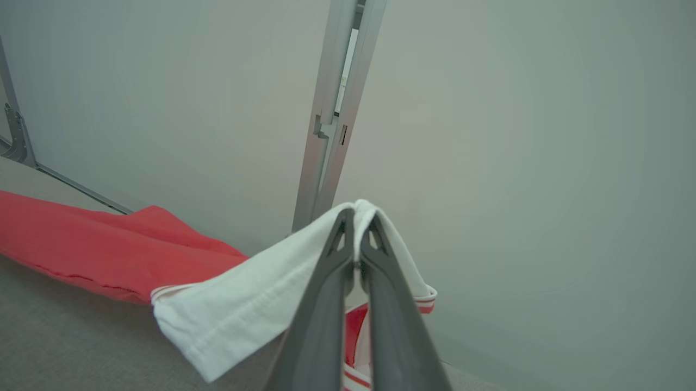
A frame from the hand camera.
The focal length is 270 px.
Q: Give the depth of the point at (230, 97) relative to the camera. Roughly is fine.
A: It's about 495 mm away.
Q: what is distance of the point at (406, 57) to the camera
Roughly is fine.
A: About 391 mm from the camera.
Q: Q: distance between the point at (131, 102) and the point at (531, 112)? Roughly is fine.
A: My estimate is 757 mm.
